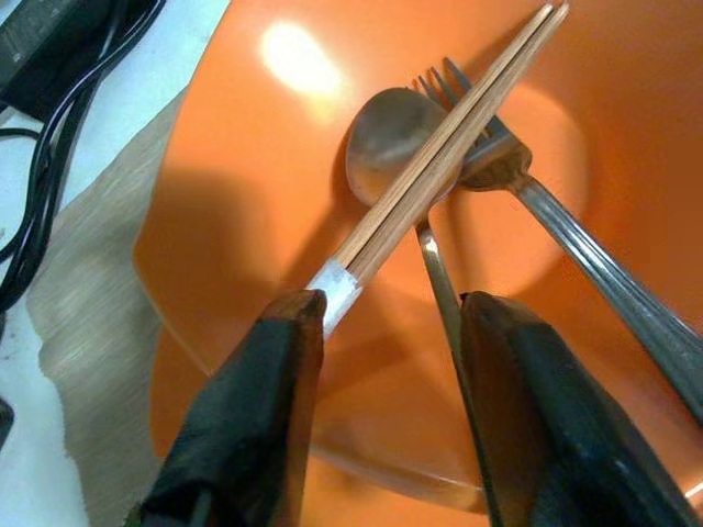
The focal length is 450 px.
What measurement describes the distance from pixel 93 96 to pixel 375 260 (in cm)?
25.8

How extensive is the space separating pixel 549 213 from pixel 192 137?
12.1cm

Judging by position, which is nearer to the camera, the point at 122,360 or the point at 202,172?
the point at 202,172

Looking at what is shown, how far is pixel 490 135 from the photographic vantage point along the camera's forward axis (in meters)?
0.155

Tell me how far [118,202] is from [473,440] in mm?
229

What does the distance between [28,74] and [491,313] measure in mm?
317

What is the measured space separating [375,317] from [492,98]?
0.077 meters

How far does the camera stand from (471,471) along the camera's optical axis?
90 mm

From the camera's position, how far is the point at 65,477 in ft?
0.713

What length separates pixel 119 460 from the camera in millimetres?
206

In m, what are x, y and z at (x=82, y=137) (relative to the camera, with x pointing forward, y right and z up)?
(0.279, -0.170, 0.080)

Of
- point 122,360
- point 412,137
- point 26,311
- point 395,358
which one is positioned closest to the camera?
point 395,358

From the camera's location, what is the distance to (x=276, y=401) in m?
0.062

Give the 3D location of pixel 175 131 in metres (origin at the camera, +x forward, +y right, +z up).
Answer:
(0.156, -0.063, 0.047)

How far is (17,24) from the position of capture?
27.8 centimetres

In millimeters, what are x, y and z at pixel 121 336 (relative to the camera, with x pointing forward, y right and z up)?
(221, -116, -35)

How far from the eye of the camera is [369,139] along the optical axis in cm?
15.8

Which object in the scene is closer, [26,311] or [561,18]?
[561,18]

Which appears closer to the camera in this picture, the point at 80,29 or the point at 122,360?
the point at 122,360

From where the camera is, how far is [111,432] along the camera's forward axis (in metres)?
0.212

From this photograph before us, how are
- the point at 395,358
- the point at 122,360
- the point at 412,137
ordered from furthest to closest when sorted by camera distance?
the point at 122,360, the point at 412,137, the point at 395,358

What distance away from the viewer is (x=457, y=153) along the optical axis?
0.136 metres

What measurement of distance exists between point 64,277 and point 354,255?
0.670ft
